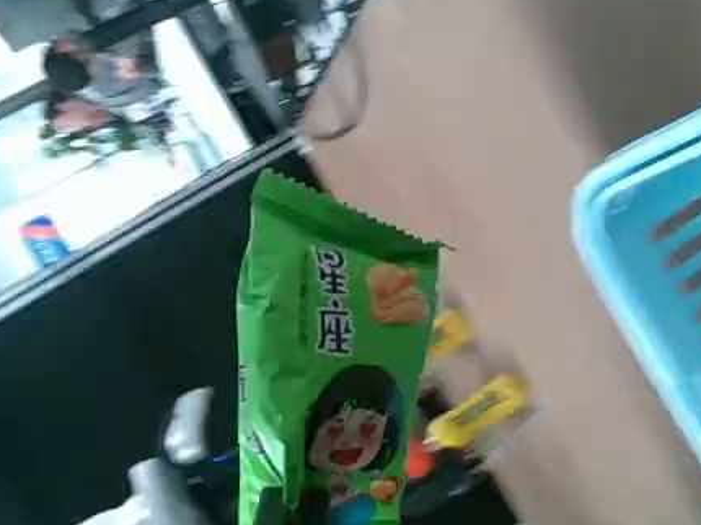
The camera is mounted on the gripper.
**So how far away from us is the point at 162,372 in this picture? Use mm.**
1409 mm

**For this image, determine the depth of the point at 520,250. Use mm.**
853 mm

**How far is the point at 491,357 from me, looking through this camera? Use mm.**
1151 mm

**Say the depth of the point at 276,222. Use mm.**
149 mm

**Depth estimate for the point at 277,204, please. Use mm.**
150 mm

